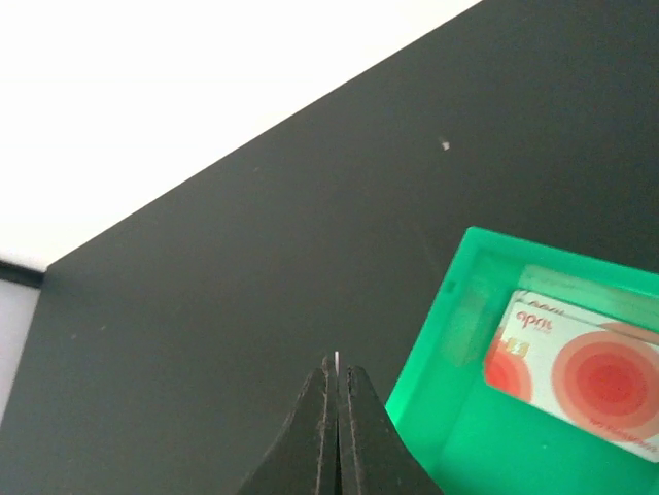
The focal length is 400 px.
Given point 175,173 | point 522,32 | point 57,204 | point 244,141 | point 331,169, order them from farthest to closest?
point 57,204, point 175,173, point 244,141, point 331,169, point 522,32

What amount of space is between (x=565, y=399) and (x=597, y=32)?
0.267m

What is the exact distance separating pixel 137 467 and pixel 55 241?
51.5 centimetres

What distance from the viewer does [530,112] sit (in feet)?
1.002

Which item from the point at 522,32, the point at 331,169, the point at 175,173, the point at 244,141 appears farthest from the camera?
the point at 175,173

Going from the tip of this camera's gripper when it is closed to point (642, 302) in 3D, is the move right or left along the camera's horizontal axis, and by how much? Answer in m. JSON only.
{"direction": "right", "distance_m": 0.140}

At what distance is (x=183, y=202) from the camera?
56.9 centimetres

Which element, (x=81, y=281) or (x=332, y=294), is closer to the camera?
(x=332, y=294)

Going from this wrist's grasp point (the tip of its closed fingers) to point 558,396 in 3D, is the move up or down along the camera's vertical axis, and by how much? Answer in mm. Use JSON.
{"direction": "down", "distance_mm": 48}

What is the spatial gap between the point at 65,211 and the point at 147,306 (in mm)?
283

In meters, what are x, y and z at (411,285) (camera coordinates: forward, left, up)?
(0.312, -0.066, -0.028)

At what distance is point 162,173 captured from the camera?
0.597 meters

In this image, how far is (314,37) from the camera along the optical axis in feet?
1.370

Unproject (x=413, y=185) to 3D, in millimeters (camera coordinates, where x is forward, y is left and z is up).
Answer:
(345, -75, 54)

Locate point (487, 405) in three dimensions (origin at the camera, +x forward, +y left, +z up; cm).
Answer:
(24.7, -10.0, -9.7)

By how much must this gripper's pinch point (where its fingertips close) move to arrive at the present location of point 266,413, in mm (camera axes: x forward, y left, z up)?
(254, 54, -109)

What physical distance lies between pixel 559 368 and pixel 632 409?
3.6 cm

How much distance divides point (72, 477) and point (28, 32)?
0.500 m

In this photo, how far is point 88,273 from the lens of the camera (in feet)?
2.216

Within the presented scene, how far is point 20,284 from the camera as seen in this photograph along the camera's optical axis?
2.603ft

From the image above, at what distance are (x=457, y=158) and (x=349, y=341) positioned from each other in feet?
0.569

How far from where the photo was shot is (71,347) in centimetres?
61.2

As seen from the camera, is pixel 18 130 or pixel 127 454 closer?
pixel 127 454

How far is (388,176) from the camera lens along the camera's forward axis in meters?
0.365

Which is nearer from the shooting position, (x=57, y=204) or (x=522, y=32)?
(x=522, y=32)

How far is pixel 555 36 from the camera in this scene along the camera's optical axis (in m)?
0.318

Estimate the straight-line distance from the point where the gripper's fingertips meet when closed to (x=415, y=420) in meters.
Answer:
0.144
